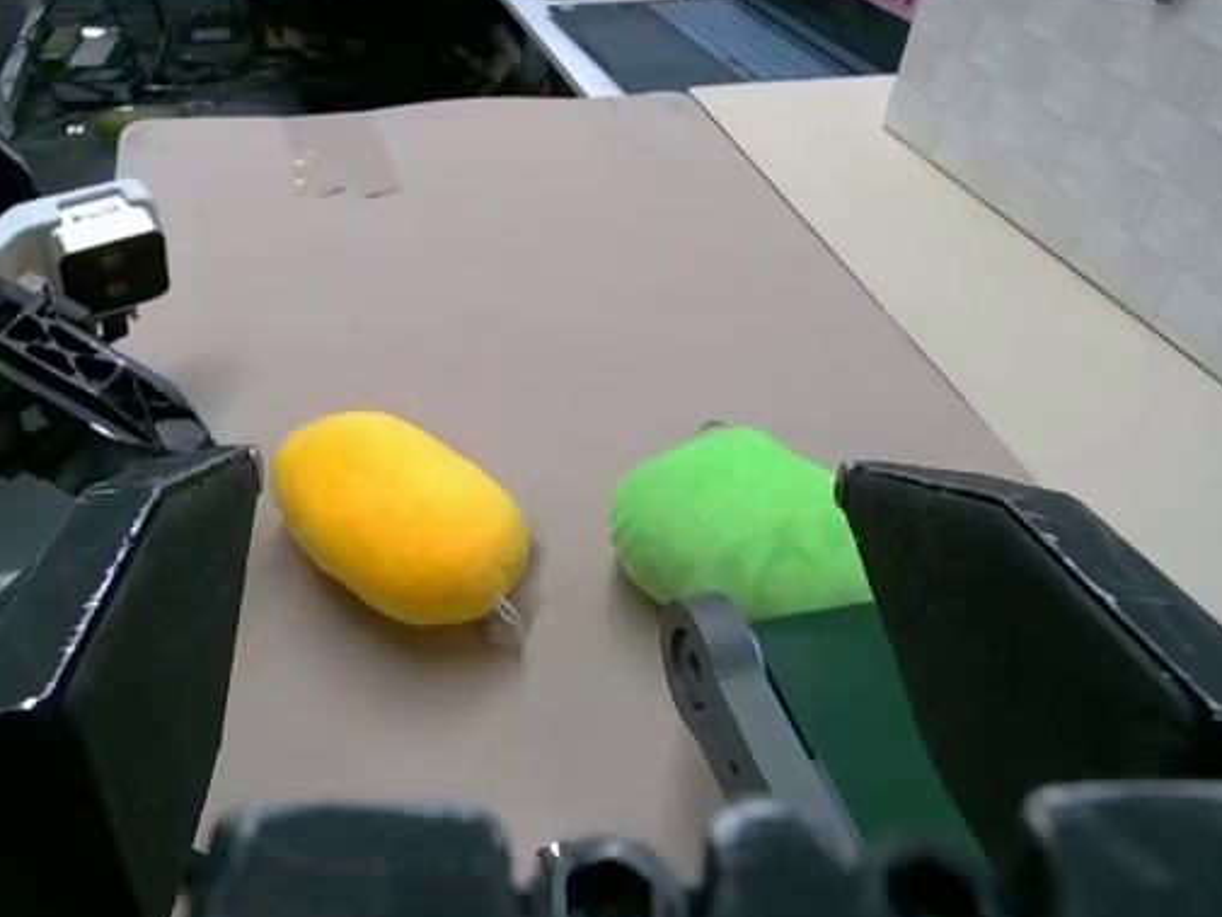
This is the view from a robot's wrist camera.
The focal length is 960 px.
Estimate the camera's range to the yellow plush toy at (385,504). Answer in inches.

Looks like 11.8 in.

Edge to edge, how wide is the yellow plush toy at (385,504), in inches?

My estimate is 2.3 in.

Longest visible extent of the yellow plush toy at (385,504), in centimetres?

It's 9.1 cm long.

